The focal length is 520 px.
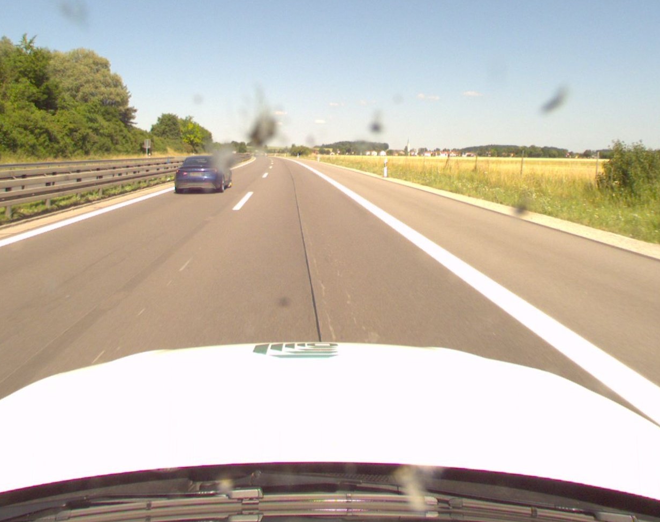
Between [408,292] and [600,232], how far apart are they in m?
5.98

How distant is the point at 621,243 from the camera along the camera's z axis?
8.89m

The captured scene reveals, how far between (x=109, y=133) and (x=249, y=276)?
7309cm

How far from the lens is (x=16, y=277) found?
6429 millimetres

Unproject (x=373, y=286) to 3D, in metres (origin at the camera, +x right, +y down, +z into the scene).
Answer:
(0.46, 0.25, 6.09)

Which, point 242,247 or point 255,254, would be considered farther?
point 242,247

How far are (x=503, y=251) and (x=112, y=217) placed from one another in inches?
350

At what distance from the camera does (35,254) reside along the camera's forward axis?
7820 millimetres

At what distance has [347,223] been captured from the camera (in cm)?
1104

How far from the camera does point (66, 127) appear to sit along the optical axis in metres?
56.2

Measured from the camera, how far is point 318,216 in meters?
12.2

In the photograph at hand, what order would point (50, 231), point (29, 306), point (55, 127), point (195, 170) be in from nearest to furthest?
1. point (29, 306)
2. point (50, 231)
3. point (195, 170)
4. point (55, 127)

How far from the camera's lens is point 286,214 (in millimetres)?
12738

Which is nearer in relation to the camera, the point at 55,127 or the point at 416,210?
the point at 416,210

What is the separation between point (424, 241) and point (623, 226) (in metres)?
4.57

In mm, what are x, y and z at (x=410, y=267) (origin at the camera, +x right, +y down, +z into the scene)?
(998, 45, 6967)

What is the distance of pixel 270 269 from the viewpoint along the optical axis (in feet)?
22.5

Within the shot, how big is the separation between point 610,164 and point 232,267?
12811mm

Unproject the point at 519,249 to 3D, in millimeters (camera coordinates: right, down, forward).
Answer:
(2806, -222, 8214)

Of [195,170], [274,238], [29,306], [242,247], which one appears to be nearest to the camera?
[29,306]

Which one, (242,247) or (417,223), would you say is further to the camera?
(417,223)

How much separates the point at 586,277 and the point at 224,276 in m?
4.26

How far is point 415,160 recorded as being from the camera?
110 ft
